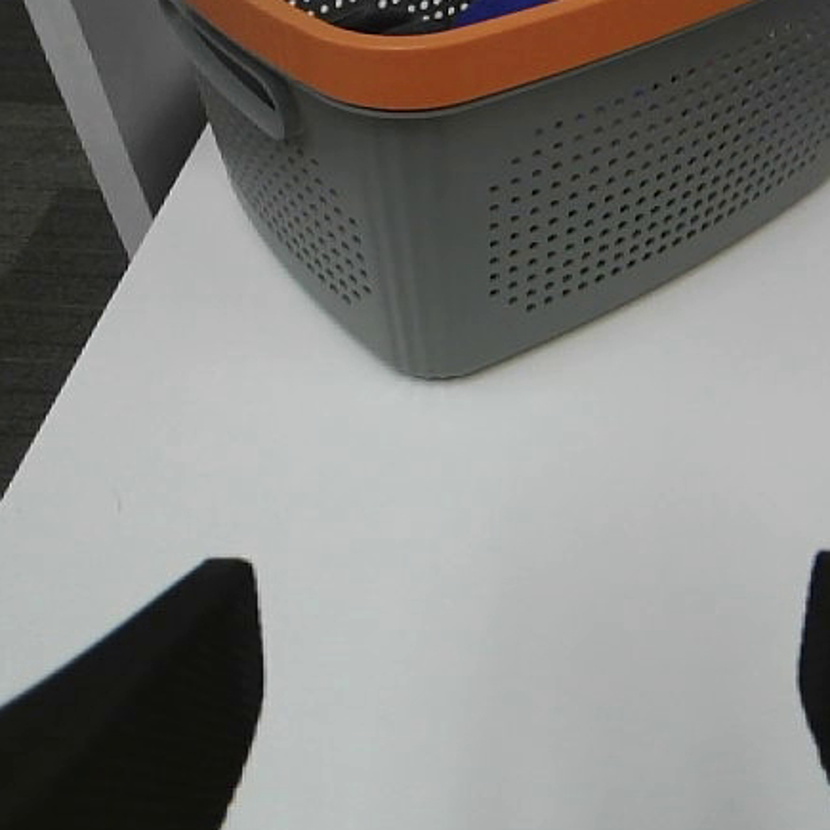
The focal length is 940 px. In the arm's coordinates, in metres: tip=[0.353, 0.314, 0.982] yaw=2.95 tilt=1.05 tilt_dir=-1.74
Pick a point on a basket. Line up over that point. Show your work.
Basket: at (476, 187)
Where the gripper would land: below the image
Offset right in the image ≈ -0.024 m
Offset up in the image ≈ 0.248 m
Image right, in the arm's axes = (cos(yaw), sin(yaw)) = (cos(2.95), sin(2.95)) = (-0.982, 0.190)
Image up, in the arm's axes = (-sin(yaw), cos(yaw)) = (-0.190, -0.982)
Move = offset right * image right + offset up * image up = -0.024 * (-0.982, 0.190) + 0.248 * (-0.190, -0.982) = (-0.024, -0.248) m
Goal = tip + move = (0.353, 0.314) + (-0.024, -0.248) = (0.329, 0.066) m
Length of the move = sqrt((-0.024)^2 + (-0.248)^2) = 0.249 m
Lined up before moving (within 0.02 m)? 0.249 >= 0.02, so no
